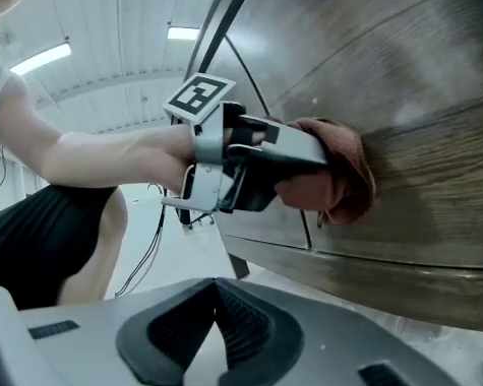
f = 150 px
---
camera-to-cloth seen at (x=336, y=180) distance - 13.7 cm
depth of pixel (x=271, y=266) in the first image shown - 35.8 cm
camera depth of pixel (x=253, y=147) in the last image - 14.3 cm
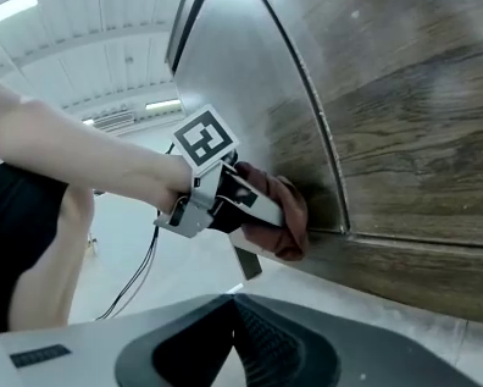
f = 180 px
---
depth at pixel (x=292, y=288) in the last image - 43.4 cm
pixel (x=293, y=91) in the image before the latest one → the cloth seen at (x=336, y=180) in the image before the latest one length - 14.3 cm
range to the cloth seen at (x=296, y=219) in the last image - 22.5 cm
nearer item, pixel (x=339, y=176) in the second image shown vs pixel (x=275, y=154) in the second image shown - pixel (x=339, y=176) in the second image shown
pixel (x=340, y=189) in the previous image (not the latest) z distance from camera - 13.6 cm
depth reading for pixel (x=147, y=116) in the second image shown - 449.9 cm
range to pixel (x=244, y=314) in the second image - 8.8 cm
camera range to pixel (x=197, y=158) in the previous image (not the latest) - 14.1 cm
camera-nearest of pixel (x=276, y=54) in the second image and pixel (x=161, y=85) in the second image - pixel (x=276, y=54) in the second image
